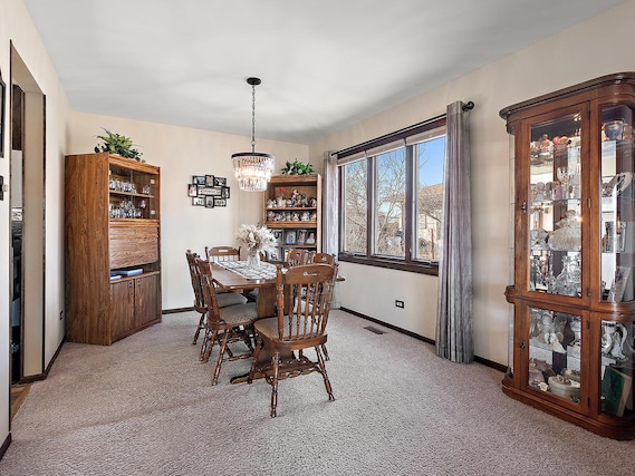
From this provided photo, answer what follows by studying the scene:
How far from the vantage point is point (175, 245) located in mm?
5053

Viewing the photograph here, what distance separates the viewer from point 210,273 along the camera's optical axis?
271 centimetres

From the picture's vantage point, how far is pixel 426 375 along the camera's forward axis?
3026 millimetres

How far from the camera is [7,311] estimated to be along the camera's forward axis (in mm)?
1951

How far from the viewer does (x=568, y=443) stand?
210 centimetres

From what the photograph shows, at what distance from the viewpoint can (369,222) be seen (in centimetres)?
493

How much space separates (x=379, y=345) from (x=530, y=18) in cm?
312

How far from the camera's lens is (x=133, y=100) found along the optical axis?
159 inches

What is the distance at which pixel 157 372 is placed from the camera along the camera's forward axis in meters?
2.95

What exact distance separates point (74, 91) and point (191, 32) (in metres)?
2.06

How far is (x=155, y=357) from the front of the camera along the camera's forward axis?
3.30 meters

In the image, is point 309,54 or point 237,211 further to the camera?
point 237,211

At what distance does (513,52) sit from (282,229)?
12.3 ft

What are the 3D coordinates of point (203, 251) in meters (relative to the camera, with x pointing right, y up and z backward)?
(-1.76, -0.21, -5.28)

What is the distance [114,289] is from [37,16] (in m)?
2.52

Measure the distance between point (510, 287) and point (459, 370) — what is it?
3.13ft

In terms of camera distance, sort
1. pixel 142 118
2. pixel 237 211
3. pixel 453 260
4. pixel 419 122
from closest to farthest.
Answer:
pixel 453 260 < pixel 419 122 < pixel 142 118 < pixel 237 211

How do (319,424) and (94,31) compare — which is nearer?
(319,424)

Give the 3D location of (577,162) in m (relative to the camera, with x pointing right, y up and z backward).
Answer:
(1.74, 0.51, -2.40)

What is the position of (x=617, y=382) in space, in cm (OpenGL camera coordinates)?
(187, -91, -225)

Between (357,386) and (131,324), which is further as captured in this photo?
(131,324)

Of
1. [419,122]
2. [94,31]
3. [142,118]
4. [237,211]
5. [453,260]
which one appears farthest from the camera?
[237,211]

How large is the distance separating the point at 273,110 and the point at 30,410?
3800 millimetres
